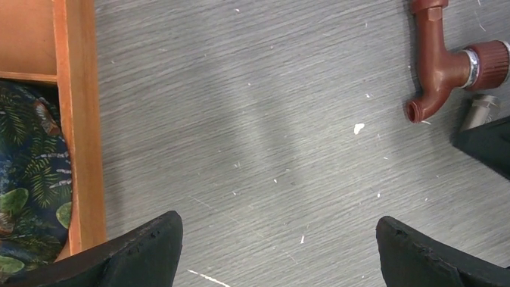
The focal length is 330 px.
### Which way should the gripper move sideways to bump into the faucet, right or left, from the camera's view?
Right.

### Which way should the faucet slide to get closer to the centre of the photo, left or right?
Left.

